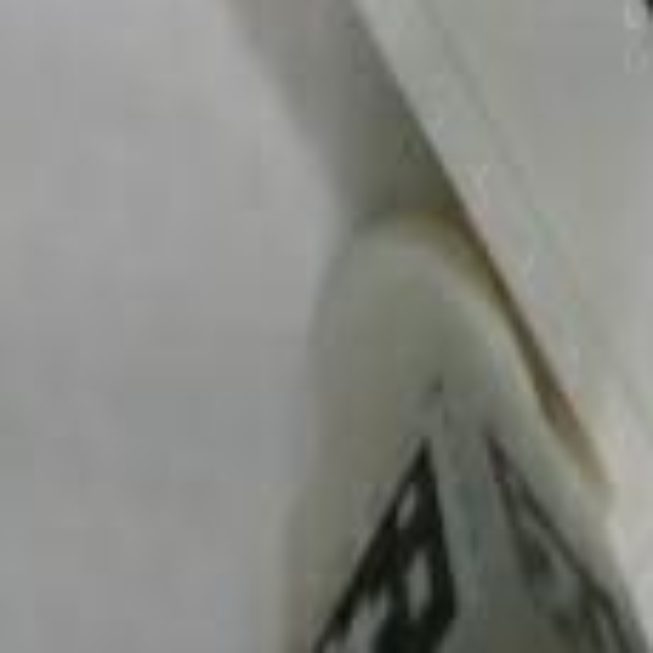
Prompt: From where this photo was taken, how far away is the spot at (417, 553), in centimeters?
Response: 8.5

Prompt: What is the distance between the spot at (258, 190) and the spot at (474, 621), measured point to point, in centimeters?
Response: 7.6

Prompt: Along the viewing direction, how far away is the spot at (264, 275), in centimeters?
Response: 14.2

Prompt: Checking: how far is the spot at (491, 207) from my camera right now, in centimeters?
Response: 11.4

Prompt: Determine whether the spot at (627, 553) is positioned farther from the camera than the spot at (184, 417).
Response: No

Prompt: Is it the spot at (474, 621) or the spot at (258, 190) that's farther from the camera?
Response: spot at (258, 190)

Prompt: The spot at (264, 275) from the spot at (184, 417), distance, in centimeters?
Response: 1.9

